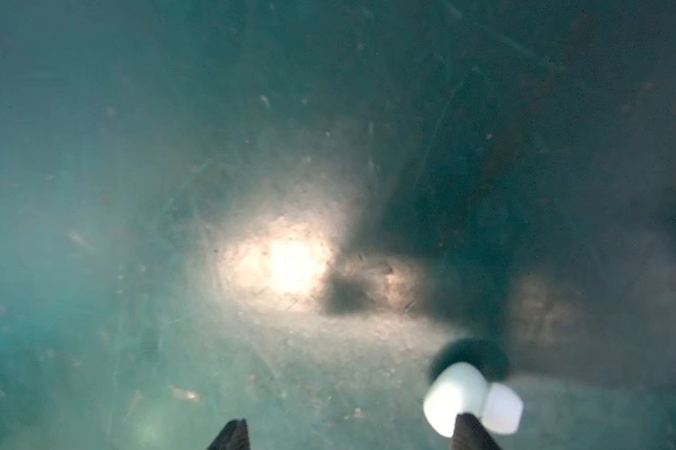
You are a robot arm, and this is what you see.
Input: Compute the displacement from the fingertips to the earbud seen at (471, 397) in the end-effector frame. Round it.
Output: right by 3 cm, up by 1 cm, forward by 1 cm
